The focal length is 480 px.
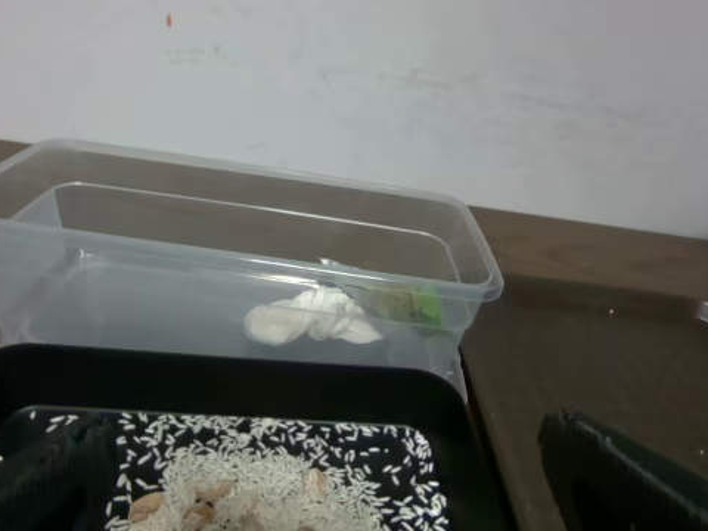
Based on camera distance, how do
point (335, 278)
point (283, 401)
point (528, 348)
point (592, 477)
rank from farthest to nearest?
point (528, 348) > point (283, 401) > point (335, 278) > point (592, 477)

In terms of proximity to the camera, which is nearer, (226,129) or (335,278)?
(335,278)

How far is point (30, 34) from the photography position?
1.642 feet

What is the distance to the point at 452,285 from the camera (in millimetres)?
262

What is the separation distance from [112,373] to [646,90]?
60.4 centimetres

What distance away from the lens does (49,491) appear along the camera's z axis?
0.236ft

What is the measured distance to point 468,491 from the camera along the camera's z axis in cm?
25.1

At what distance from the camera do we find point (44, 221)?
12.79 inches

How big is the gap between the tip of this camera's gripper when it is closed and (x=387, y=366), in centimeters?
18.9

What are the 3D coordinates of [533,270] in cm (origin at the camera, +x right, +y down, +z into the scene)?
(18.3, 0.5, 50.2)

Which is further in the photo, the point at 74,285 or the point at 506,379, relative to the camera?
the point at 506,379

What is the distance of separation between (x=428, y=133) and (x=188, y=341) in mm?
398

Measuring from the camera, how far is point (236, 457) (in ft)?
0.839

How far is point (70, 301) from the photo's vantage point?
10.56 inches

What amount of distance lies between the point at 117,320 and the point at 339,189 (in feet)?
0.589

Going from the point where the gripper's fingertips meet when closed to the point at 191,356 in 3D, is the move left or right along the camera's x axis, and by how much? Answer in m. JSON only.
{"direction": "left", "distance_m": 0.084}

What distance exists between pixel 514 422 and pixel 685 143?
0.463 m

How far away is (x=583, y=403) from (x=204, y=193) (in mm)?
316

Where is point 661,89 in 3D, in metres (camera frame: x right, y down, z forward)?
(0.343, -0.198, 0.552)

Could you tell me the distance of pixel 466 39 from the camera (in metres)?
0.519

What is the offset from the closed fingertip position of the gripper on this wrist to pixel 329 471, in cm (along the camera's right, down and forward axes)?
(-0.7, 7.9, 16.6)

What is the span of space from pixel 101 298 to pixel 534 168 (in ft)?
1.674

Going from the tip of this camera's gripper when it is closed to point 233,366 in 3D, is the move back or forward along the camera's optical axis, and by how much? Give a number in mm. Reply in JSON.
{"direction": "forward", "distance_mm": 171}

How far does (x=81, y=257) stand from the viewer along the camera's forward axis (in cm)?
24.6

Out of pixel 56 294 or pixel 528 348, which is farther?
pixel 528 348

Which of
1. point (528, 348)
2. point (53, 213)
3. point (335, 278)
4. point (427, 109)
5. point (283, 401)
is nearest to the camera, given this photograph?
point (335, 278)

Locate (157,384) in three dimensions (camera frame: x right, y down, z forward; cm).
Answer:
(-11.2, 6.7, 26.4)
